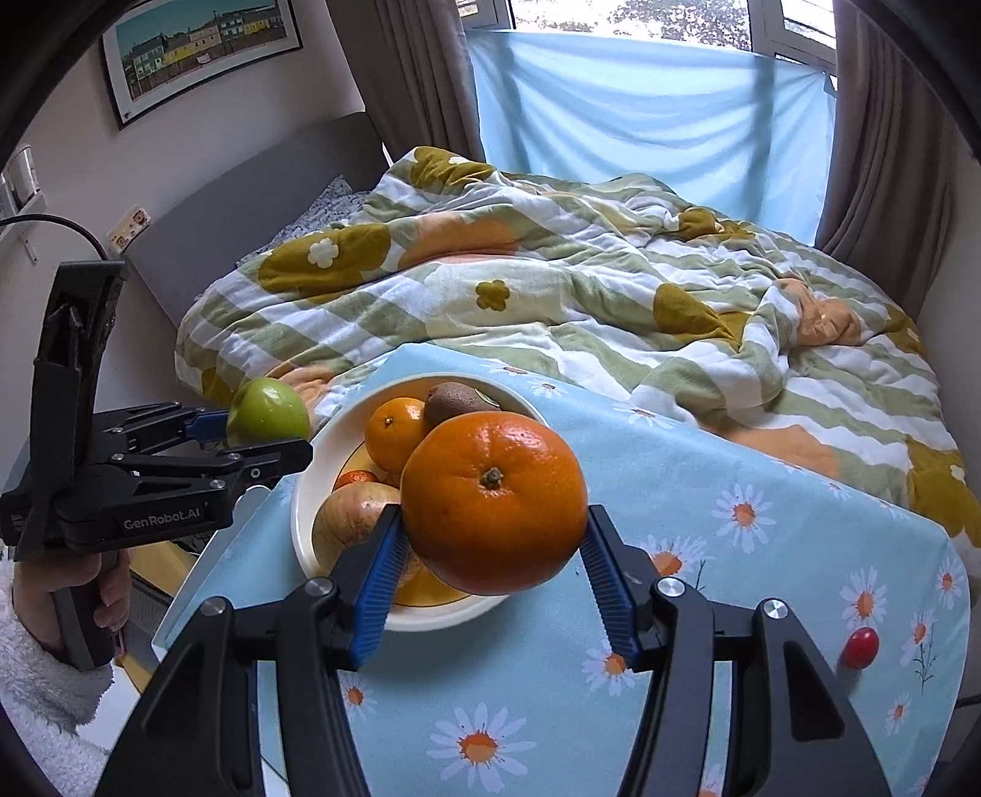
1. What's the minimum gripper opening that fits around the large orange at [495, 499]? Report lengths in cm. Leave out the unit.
5.3
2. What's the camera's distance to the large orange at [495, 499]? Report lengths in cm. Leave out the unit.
9.5
